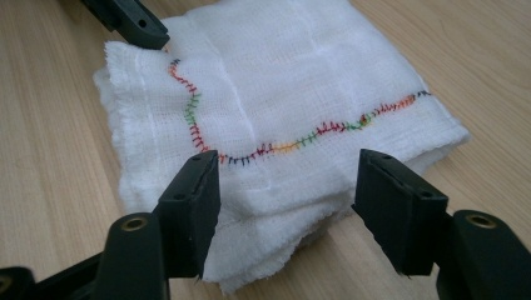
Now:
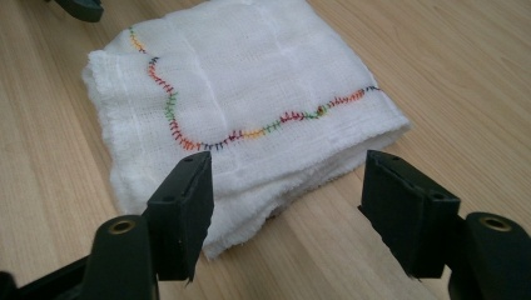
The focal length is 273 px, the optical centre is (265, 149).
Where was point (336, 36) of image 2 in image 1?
[378, 33]
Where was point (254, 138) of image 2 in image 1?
[287, 152]
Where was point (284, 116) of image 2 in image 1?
[322, 127]
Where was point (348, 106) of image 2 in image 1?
[397, 115]
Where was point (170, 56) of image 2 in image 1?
[193, 58]
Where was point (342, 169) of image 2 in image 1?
hidden
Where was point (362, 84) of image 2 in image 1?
[412, 88]
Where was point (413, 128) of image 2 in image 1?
[471, 139]
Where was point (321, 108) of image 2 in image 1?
[364, 117]
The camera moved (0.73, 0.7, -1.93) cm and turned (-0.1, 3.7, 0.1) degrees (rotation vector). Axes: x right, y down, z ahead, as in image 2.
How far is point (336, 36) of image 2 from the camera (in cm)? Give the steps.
Same point in image 1: (378, 33)
Lens distortion: small
Without the rotation = (378, 33) rotated by (0.1, -3.7, -0.1) degrees = (358, 35)
Shift in x = 358 − 336 = 22 px
Pixels from centre = 358 − 265 = 93 px
Depth = (focal length × move right − pixels from centre × move ahead) / shift = (273 × 0.73 − 93 × (-1.93)) / 22 = (199.29 − (-179.49)) / 22 = 378.78 / 22 = 17.2 cm
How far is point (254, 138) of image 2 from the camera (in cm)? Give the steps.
Same point in image 1: (287, 152)
Lens distortion: small
Without the rotation = (287, 152) rotated by (0.1, -3.7, -0.1) degrees = (269, 151)
Shift in x = 269 − 254 = 15 px
Pixels from centre = 269 − 265 = 4 px
Depth = (focal length × move right − pixels from centre × move ahead) / shift = (273 × 0.73 − 4 × (-1.93)) / 15 = (199.29 − (-7.72)) / 15 = 207.01 / 15 = 13.8 cm
